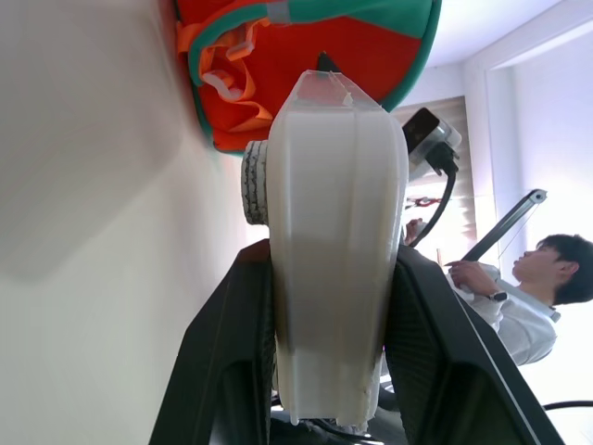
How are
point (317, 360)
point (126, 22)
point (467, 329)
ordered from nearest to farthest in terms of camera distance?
point (467, 329) < point (317, 360) < point (126, 22)

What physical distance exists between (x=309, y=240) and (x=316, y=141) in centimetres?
1.9

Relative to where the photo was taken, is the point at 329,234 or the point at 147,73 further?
the point at 147,73

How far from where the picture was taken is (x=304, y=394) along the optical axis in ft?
0.31

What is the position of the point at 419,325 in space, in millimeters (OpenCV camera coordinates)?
(21, 18, 63)

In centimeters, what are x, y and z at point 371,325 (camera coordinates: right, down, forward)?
(1.6, 2.2, 7.8)

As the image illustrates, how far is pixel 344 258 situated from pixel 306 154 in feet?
0.07

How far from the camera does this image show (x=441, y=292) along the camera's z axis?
0.07 m

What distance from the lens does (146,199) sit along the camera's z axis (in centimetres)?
19.7

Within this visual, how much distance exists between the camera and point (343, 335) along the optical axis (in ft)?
0.26

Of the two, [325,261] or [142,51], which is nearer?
[325,261]

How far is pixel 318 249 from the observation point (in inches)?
2.81

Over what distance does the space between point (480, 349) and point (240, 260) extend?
0.05m

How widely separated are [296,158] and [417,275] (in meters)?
0.03

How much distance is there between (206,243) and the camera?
0.903ft

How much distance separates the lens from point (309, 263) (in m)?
0.07

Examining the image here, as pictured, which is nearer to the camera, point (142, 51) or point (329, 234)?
point (329, 234)

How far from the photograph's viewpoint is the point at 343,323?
0.08 meters

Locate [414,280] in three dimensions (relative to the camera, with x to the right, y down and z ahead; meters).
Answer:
(0.022, 0.011, 0.070)

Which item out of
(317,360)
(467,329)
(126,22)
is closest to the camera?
(467,329)

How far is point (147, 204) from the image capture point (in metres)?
0.20

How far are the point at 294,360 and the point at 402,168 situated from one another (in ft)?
0.17
